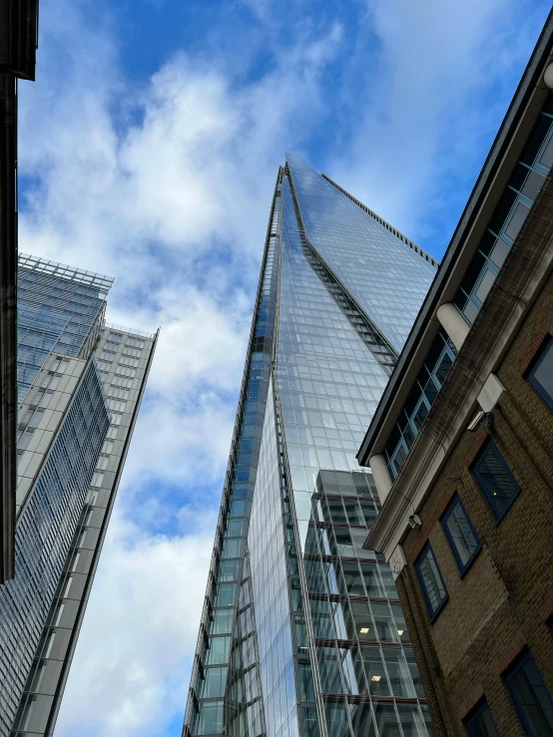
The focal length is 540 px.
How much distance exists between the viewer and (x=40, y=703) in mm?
60969

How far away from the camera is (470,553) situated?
12781 mm

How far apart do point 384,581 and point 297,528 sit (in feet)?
23.0

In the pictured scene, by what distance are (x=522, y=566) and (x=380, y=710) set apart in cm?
1695

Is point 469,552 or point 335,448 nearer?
point 469,552

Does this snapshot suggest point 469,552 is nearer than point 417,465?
Yes

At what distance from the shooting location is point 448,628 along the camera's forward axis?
43.4 ft

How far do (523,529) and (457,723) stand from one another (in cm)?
488

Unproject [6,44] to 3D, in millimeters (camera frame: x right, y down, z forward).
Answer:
(-6166, -7409, 12438)

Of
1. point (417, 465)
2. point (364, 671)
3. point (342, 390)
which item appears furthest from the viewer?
point (342, 390)

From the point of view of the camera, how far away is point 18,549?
160 ft

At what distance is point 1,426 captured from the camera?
1900 centimetres

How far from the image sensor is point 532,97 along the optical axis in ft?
42.5

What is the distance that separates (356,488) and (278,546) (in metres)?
6.90

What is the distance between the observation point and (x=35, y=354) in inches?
2662

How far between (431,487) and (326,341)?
5254cm

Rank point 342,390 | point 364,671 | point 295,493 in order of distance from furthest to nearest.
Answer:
point 342,390, point 295,493, point 364,671

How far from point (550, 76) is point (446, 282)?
5579 mm

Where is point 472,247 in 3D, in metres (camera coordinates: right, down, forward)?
(5.44, -3.35, 15.12)

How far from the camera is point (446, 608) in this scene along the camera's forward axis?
13453mm

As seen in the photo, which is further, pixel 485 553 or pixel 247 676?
pixel 247 676

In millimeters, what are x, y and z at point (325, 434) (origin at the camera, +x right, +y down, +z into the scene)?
(4100, 5466, 45188)

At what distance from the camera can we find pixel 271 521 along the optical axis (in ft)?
144
